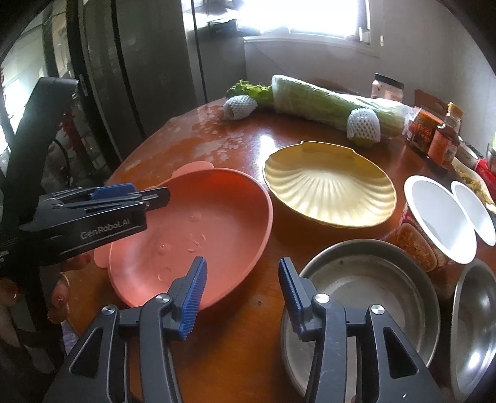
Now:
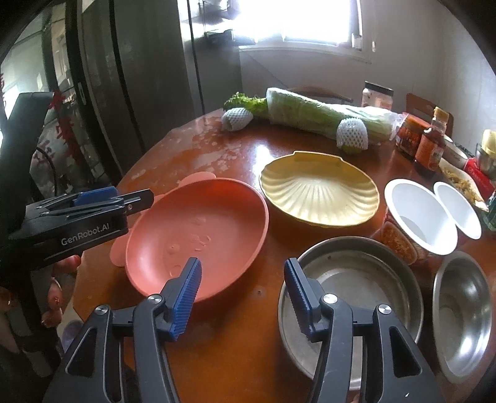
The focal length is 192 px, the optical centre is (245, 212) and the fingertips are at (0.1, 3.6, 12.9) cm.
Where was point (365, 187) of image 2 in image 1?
[380, 183]
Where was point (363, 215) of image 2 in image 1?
[379, 215]
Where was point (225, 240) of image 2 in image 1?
[223, 239]
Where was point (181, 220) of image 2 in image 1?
[174, 215]
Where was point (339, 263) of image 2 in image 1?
[352, 269]
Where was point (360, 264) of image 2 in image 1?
[376, 271]
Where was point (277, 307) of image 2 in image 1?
[279, 320]
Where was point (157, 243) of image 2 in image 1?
[146, 241]
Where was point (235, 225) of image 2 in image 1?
[234, 222]
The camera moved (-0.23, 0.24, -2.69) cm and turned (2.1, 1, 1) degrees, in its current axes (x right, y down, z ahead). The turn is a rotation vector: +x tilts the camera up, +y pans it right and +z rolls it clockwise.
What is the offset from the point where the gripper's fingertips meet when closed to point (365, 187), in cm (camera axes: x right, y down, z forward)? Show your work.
Match in image 1: (380, 183)
Lens distortion: too large to triangulate
Depth by eye ≈ 21.6 cm
Right of the camera ≈ 15.9 cm
Down from the camera ≈ -3.2 cm
Offset = (right, down, depth) - fingertips = (15.9, -3.2, 21.6) - (0.1, 3.6, 12.9) = (15.8, -6.8, 8.7) cm
Would closing now pinch that exact spot? no
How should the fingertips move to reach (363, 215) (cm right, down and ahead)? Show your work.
Match in image 1: (379, 215)
Lens distortion: too large to triangulate
Depth by eye ≈ 18.4 cm
Right of the camera ≈ 13.2 cm
Down from the camera ≈ 0.4 cm
Offset = (right, down, depth) - fingertips = (13.2, 0.4, 18.4) - (0.1, 3.6, 12.9) = (13.1, -3.2, 5.5) cm
Would closing now pinch that exact spot? no
